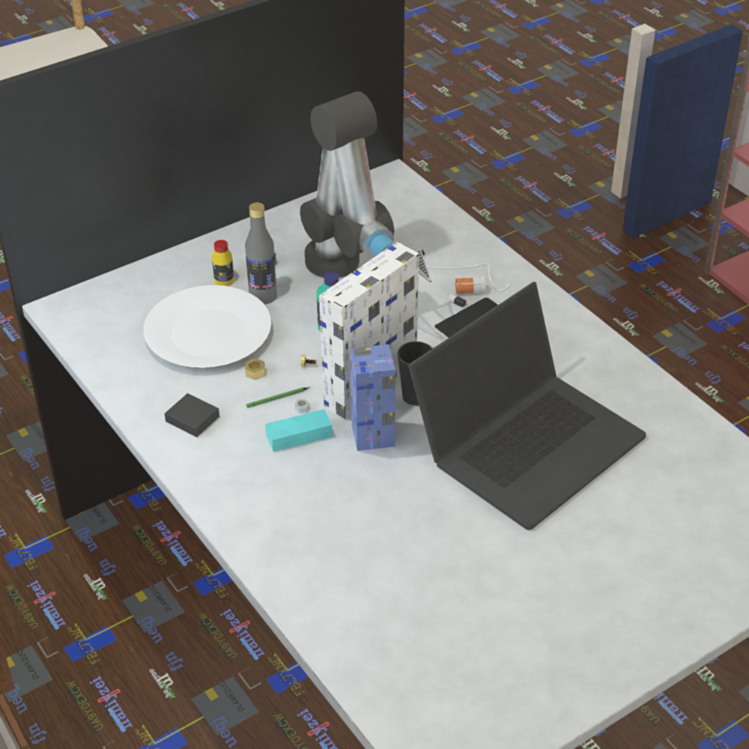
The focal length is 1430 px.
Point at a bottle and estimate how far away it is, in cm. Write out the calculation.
Pixel: (260, 258)
Edge pixels: (246, 254), (274, 252)
Size in pixels = sqrt((274 - 246)^2 + (254 - 252)^2) = 28 px
Actual size ≈ 5.8 cm
Distance from the camera = focal length * actual size / size in pixels = 1430 * 5.8 / 28 = 296.2 cm
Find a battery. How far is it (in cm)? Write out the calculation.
Pixel: (469, 285)
Edge pixels: (455, 286), (484, 284)
Size in pixels = sqrt((484 - 455)^2 + (286 - 284)^2) = 29 px
Actual size ≈ 6.2 cm
Distance from the camera = focal length * actual size / size in pixels = 1430 * 6.2 / 29 = 305.7 cm
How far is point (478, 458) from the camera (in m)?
2.661
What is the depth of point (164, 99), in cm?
293.3
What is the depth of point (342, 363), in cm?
266.2
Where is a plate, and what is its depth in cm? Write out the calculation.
Pixel: (207, 326)
Edge pixels: (144, 326), (270, 326)
Size in pixels = 270 - 144 = 126 px
Actual size ≈ 25.9 cm
Distance from the camera = focal length * actual size / size in pixels = 1430 * 25.9 / 126 = 293.9 cm
